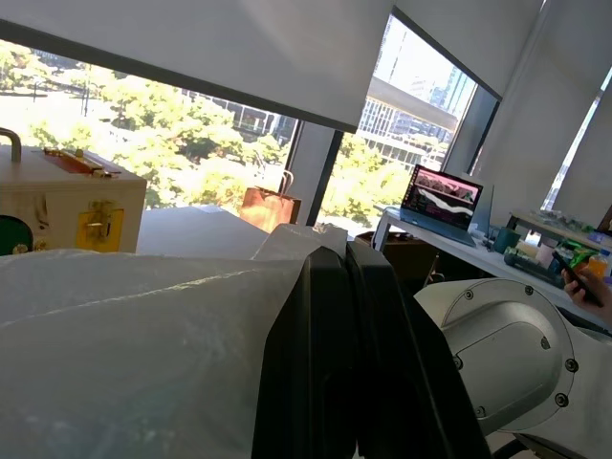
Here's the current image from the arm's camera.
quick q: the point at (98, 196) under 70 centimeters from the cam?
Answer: Yes.
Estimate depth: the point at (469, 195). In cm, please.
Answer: 146.2
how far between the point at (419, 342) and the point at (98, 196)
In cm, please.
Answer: 39.9
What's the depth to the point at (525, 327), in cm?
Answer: 17.5
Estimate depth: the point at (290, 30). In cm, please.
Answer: 96.5
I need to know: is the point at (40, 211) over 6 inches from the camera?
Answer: Yes.
